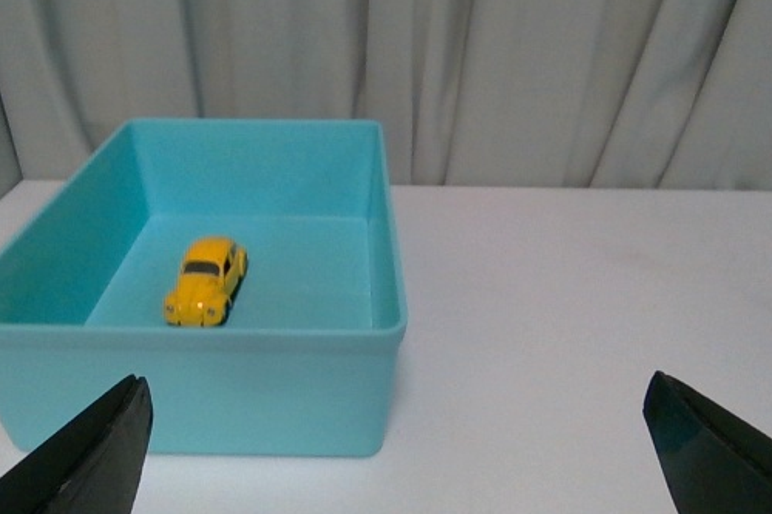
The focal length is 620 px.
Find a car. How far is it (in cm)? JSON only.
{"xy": [206, 280], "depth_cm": 46.0}
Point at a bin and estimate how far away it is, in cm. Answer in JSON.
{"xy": [227, 399], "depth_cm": 34.2}
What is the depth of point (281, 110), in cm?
62.8
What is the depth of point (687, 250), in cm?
62.8
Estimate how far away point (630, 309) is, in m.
0.536
